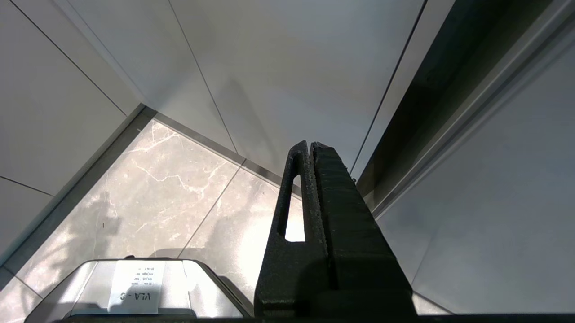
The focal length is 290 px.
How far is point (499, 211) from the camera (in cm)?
31.1
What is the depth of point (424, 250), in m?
0.534
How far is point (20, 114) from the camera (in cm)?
63.6
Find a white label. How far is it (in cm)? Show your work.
Pixel: (138, 274)
Endpoints: (112, 284), (160, 290)
Size in the image = sqrt((160 - 112)^2 + (290 - 284)^2) = 48 px
Actual size ≈ 10.1 cm
Distance from the camera = focal length * actual size / size in the image = 290 * 10.1 / 48 = 61.0 cm
